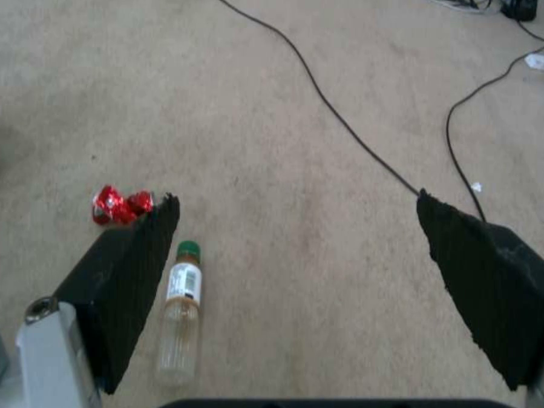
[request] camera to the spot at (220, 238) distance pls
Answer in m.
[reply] 0.568
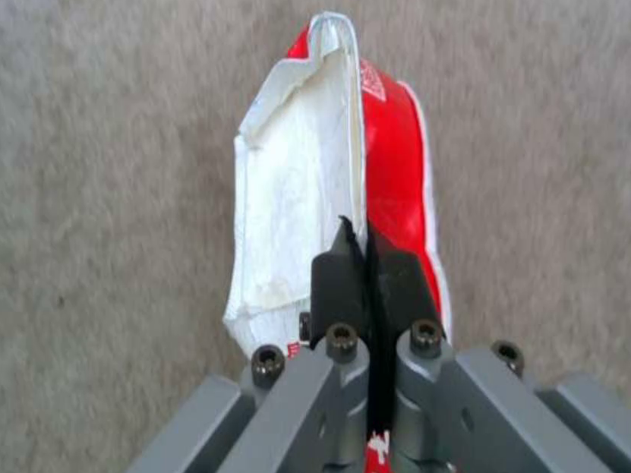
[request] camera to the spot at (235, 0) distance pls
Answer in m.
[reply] 0.263
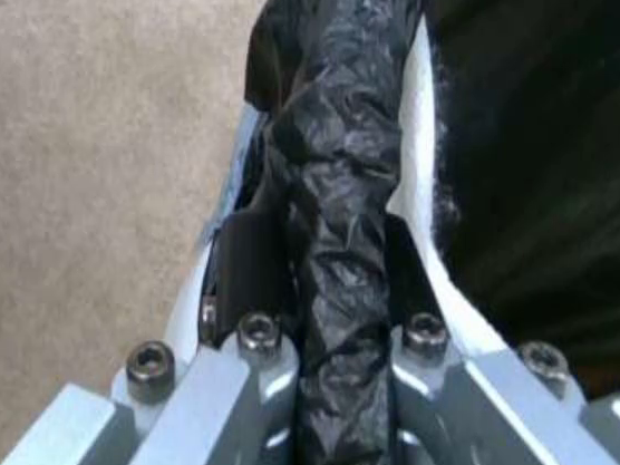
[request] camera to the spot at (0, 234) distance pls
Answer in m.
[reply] 0.455
